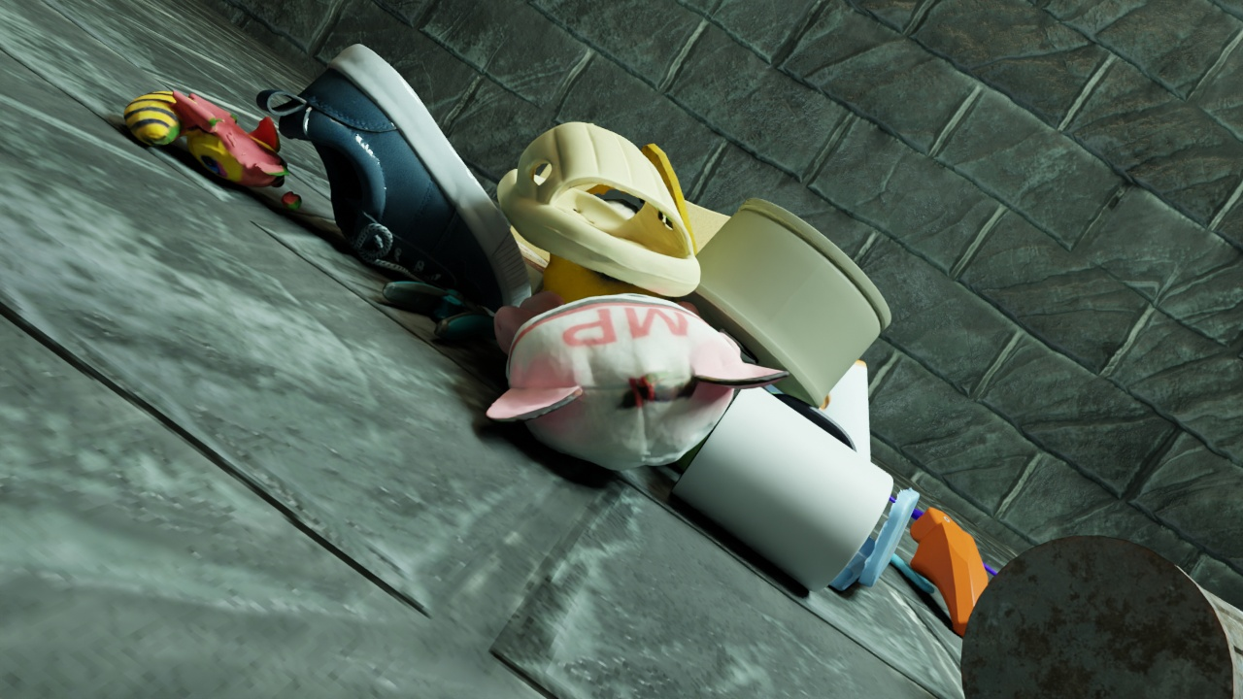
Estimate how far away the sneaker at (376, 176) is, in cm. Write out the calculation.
Edges: (338, 53), (518, 305)
Physical size across the view ≈ 20.8 cm
Apparent size = sqrt((518 - 338)^2 + (305 - 53)^2) = 310 px
Focal length ≈ 890 px
Distance = focal length * physical size / apparent size = 890 * 20.8 / 310 = 59.7 cm
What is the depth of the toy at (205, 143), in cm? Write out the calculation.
Edges: (124, 111), (285, 161)
Physical size across the view ≈ 10.2 cm
Apparent size = sqrt((285 - 124)^2 + (161 - 111)^2) = 169 px
Distance = focal length * physical size / apparent size = 890 * 10.2 / 169 = 53.7 cm
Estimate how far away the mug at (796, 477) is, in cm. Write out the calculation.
Edges: (709, 435), (863, 544)
Physical size across the view ≈ 10.9 cm
Apparent size = sqrt((863 - 709)^2 + (544 - 435)^2) = 189 px
Distance = focal length * physical size / apparent size = 890 * 10.9 / 189 = 51.3 cm
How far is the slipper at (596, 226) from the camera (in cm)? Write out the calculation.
Edges: (497, 187), (696, 253)
Physical size across the view ≈ 13.5 cm
Apparent size = sqrt((696 - 497)^2 + (253 - 187)^2) = 210 px
Distance = focal length * physical size / apparent size = 890 * 13.5 / 210 = 57.2 cm
